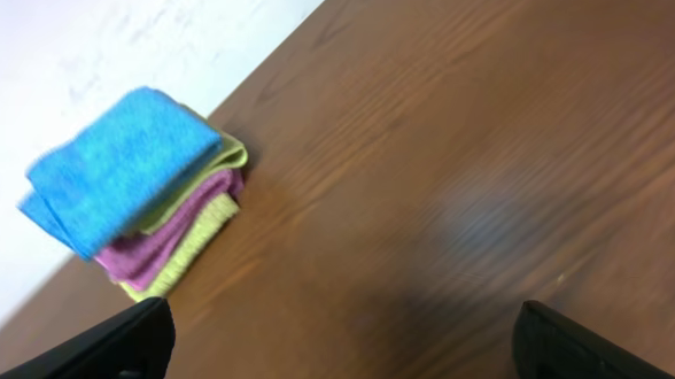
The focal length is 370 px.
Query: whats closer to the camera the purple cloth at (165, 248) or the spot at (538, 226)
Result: the spot at (538, 226)
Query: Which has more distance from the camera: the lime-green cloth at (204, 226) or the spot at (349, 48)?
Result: the spot at (349, 48)
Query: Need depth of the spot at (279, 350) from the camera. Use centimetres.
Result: 26.7 cm
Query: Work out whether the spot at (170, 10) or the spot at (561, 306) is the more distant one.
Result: the spot at (170, 10)
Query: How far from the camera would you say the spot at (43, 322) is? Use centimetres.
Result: 53.8 cm
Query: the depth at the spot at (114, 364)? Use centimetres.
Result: 7.4 cm
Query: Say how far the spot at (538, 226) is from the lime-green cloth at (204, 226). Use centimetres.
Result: 30.4 cm
